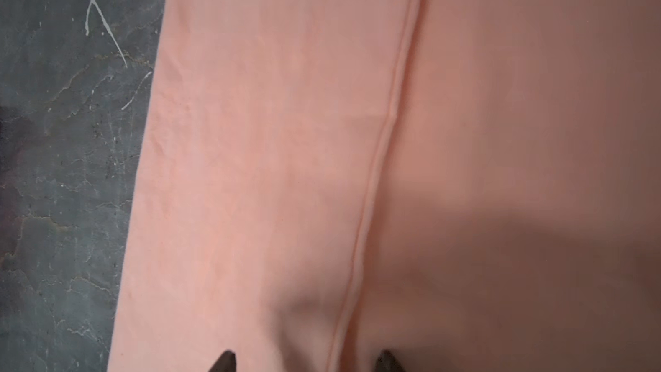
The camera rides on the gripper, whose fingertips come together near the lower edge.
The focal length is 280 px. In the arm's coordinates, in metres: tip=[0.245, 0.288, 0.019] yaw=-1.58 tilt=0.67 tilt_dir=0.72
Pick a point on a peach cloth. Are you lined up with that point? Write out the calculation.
Peach cloth: pixel (535, 279)
Where the gripper would land, going straight down: (317, 352)
Offset right in the picture ≈ 0.064 m
Offset up in the picture ≈ 0.032 m
Picture right, in the arm's axes = (cos(yaw), sin(yaw)) = (cos(-1.58), sin(-1.58)) = (-0.009, -1.000)
Picture up, in the arm's axes = (-sin(yaw), cos(yaw)) = (1.000, -0.009)
Move = offset right · picture right + offset up · picture up = 0.064 · (-0.009, -1.000) + 0.032 · (1.000, -0.009) = (0.031, -0.064) m
Goal = tip + move = (0.245, 0.288) + (0.031, -0.064) = (0.276, 0.224) m
Length of the move = √(0.031² + (-0.064)²) = 0.071 m
Lined up (within 0.02 m)? 0.071 ≥ 0.02, so no
